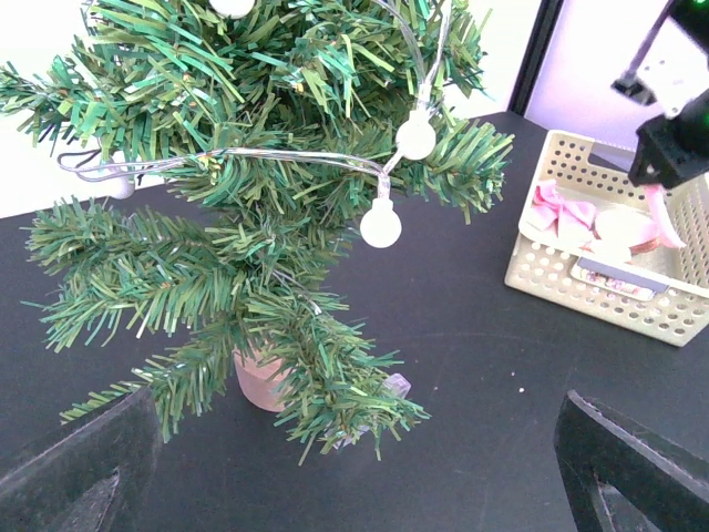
From the jaws, the ornament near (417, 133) is off to the right as seen in the photo.
The bulb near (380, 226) is the target; the vertical direction the ornament needs to travel in the image is down.
